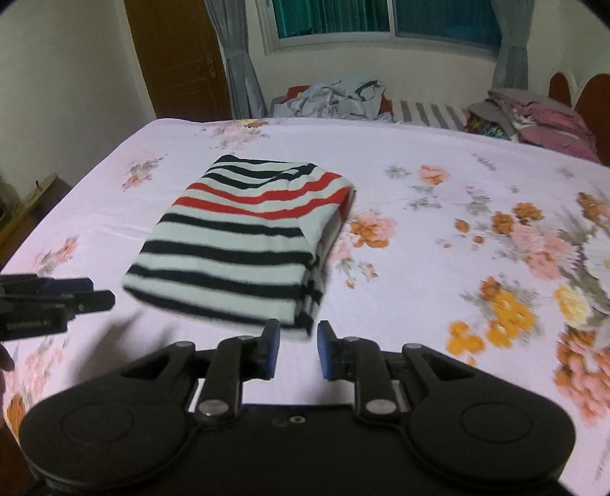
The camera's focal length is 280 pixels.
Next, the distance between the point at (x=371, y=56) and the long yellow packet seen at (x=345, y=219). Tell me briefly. There isn't a long yellow packet in this view.
Could you estimate how far the point at (x=348, y=374) is from the camera? Tell me briefly. About 9.2 cm.
At which pixel can you see the brown door, and how far away, in centimetres? (x=175, y=57), 173.2 cm
Tell me the distance between the point at (x=296, y=440) and the point at (x=342, y=438). Tell me briefly. The distance is about 0.9 cm.
